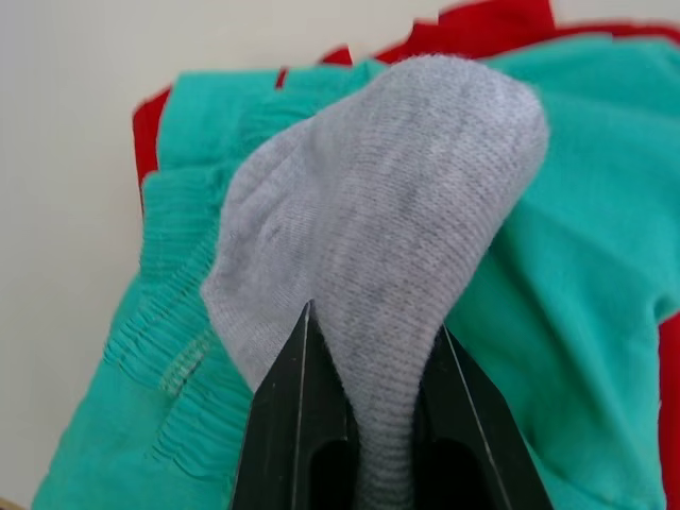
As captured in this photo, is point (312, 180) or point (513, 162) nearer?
point (513, 162)

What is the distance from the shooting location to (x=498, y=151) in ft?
0.213

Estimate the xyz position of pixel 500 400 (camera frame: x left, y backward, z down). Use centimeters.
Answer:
(-2.4, -6.1, 2.2)

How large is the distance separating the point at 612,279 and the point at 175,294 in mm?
127

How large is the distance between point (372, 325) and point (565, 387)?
5.1cm

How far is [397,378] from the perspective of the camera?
6.1cm

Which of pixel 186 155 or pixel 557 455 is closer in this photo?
pixel 557 455

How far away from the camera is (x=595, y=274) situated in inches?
3.41

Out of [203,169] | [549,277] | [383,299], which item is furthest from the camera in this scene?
[203,169]

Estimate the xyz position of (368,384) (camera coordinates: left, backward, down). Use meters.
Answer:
(-0.004, -0.061, 0.020)

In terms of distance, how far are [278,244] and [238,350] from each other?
30 millimetres

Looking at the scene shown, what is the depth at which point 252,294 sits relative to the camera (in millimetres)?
115

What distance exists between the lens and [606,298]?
3.37 inches

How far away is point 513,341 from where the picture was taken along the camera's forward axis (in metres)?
0.091

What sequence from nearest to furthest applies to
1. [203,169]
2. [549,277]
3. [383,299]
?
[383,299]
[549,277]
[203,169]

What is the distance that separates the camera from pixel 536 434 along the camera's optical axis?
0.087m

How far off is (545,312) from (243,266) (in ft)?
0.261

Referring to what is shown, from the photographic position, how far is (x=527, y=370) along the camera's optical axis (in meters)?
0.091

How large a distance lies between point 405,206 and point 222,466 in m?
0.087

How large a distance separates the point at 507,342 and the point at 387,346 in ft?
0.142

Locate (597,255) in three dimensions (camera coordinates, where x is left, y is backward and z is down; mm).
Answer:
(-54, -87, 1)

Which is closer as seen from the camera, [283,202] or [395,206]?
[395,206]

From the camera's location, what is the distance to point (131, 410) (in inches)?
5.12
